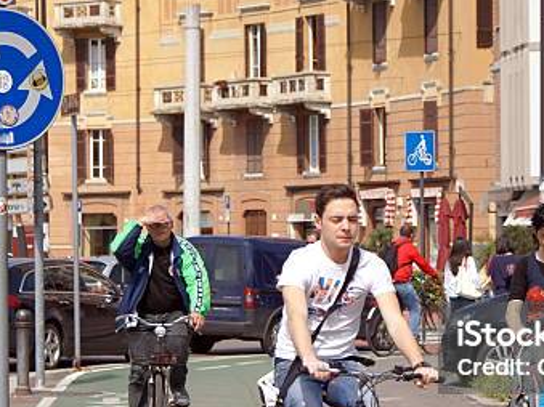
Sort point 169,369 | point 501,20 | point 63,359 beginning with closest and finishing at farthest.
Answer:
1. point 169,369
2. point 63,359
3. point 501,20

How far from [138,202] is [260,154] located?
19.3 ft

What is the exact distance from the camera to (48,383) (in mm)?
26350

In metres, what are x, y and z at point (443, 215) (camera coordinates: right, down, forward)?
(4.62, 0.32, 57.18)

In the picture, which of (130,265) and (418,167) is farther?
(418,167)

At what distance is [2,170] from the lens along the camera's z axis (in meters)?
9.77

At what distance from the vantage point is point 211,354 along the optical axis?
3534cm

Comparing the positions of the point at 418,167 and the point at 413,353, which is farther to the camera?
the point at 418,167

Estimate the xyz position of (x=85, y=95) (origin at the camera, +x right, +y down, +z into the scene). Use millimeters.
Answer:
(-6591, -3836, 75865)

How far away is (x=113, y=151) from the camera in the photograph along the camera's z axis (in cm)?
7548

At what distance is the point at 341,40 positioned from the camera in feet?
220

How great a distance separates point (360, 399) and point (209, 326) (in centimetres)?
2520

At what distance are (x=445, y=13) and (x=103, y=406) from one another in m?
40.7

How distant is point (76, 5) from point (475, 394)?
176 feet

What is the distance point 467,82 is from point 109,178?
61.1 ft

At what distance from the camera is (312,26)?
6854 cm

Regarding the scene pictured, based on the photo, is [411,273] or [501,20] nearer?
[411,273]

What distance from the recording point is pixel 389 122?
2555 inches

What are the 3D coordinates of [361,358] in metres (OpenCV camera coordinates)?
(0.40, 0.70, 9.55)

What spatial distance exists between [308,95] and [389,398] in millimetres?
44139

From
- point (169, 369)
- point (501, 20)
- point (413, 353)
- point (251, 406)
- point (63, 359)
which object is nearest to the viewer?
point (413, 353)

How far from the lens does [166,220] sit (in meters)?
15.1

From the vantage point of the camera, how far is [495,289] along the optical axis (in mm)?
28909
